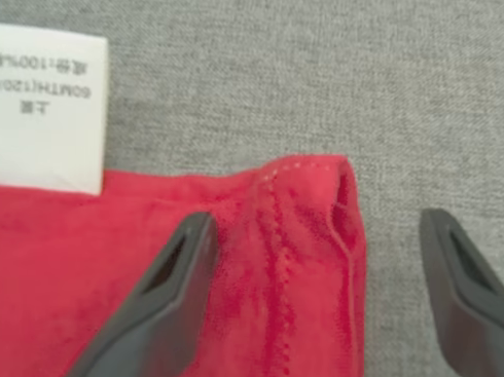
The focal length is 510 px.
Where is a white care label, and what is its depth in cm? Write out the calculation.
Location: (35, 121)
Edge pixels: (30, 186), (41, 29)
Apparent span = sqrt((41 - 30)^2 + (186 - 29)^2) = 157 px
Real span ≈ 3.2 cm
Depth = focal length * real span / apparent span = 510 * 3.2 / 157 = 10.4 cm
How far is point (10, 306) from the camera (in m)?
0.098
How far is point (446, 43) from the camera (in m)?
0.146
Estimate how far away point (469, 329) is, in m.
0.080
